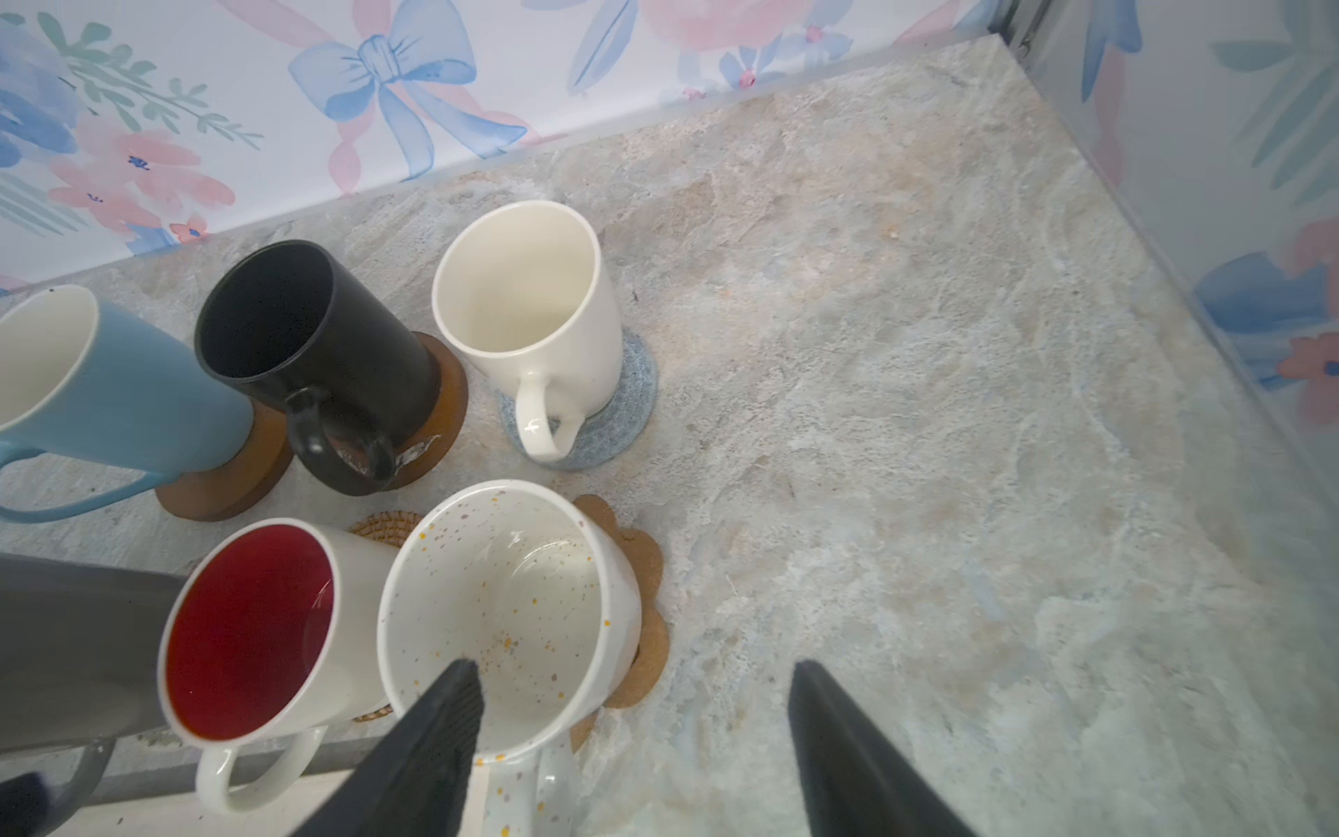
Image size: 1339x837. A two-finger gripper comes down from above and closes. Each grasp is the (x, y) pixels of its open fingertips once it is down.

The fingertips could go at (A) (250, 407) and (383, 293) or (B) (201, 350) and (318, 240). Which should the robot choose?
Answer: A

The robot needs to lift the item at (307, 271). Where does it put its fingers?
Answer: [[257, 418], [389, 298]]

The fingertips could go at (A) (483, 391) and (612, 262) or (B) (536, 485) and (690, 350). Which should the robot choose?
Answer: A

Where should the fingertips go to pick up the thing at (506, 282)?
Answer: [[475, 387], [622, 275]]

